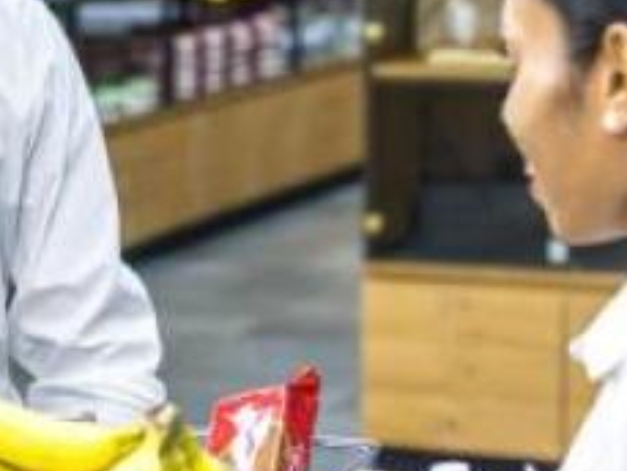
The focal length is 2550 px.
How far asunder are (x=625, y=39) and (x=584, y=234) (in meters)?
0.16

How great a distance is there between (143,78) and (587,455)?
8388mm

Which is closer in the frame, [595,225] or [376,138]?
[595,225]

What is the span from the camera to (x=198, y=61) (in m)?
10.2

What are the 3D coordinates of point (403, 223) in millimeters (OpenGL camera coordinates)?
(232, 32, -6596)

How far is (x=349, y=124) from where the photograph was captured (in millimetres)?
11656

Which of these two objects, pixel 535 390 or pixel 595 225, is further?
pixel 535 390

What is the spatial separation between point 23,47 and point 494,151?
4028 mm

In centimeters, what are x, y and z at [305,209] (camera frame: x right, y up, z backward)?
(-4, 11, -1121)

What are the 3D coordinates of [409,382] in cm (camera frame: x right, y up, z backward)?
(24, -37, -652)

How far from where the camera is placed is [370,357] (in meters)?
6.55

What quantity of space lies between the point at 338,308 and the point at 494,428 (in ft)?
8.57

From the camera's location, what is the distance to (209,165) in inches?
406

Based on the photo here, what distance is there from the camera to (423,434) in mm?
6515

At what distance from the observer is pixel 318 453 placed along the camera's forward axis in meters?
2.51

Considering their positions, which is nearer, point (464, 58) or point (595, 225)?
point (595, 225)

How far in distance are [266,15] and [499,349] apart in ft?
15.3

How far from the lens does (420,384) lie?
6506 mm

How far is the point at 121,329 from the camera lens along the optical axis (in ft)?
8.54

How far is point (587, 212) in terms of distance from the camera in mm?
1632

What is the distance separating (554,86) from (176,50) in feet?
28.0
